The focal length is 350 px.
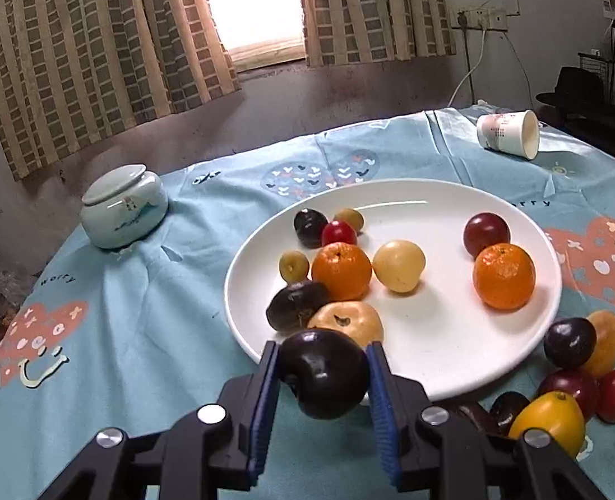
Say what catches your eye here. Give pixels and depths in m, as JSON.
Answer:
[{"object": "white plate", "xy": [457, 350], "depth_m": 0.196}, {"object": "dark plum", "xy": [325, 380], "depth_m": 0.100}]

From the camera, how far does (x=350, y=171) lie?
1.526ft

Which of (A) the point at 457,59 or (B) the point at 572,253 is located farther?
(A) the point at 457,59

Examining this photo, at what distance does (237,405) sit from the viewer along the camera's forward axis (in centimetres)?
8.6

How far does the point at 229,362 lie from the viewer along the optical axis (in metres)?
0.233

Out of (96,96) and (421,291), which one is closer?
(421,291)

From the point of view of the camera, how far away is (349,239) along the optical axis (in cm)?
28.4

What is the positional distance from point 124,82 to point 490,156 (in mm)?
931

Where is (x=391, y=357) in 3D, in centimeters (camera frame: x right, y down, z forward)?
(5.3, 6.8, 20.4)

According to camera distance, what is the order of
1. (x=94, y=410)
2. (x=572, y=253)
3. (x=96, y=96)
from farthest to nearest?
(x=96, y=96)
(x=572, y=253)
(x=94, y=410)

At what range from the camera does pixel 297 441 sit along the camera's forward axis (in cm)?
17.6

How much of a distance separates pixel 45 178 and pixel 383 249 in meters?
1.273

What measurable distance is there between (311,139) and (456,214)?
1.107ft

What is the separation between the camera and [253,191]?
45.2cm

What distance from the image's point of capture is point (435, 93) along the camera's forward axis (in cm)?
102.9

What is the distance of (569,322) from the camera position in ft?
0.461

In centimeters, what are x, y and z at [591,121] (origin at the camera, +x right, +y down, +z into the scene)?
(96.5, -45.4, 82.1)

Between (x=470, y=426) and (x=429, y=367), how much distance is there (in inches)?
5.13
